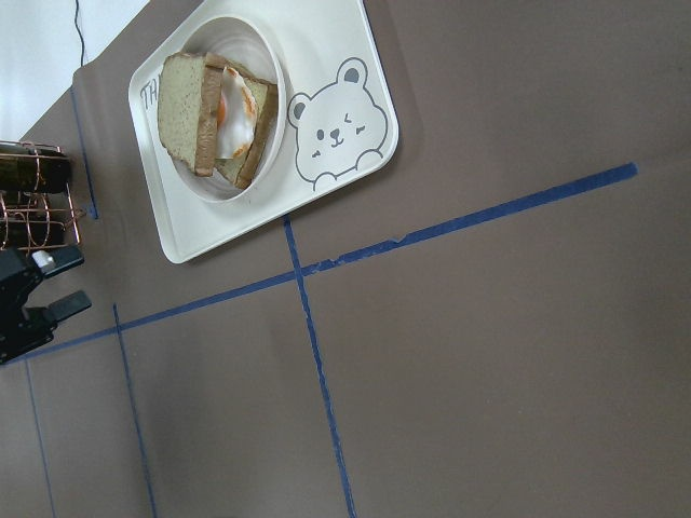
range to the surface at (402, 451): 0.462 meters.
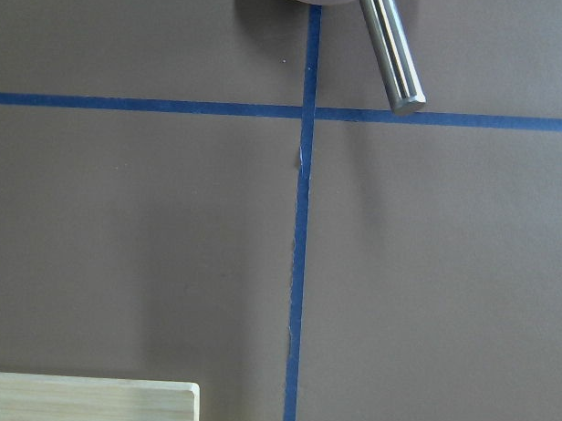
range to the surface at (326, 115): 0.346 meters.
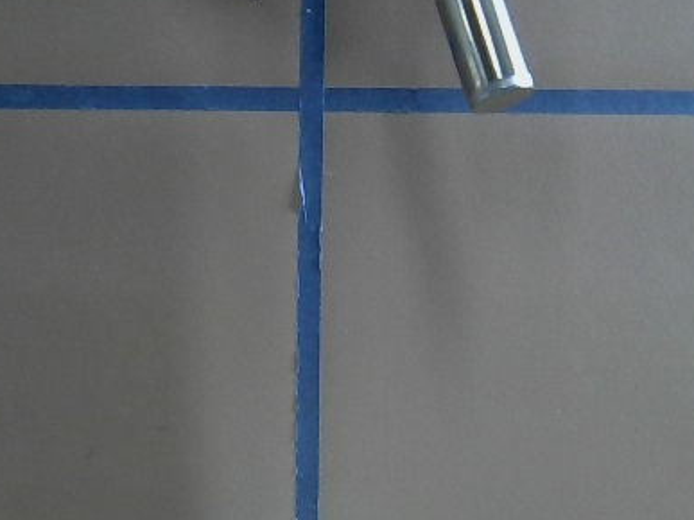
range to the surface at (427, 70): 0.349 meters.
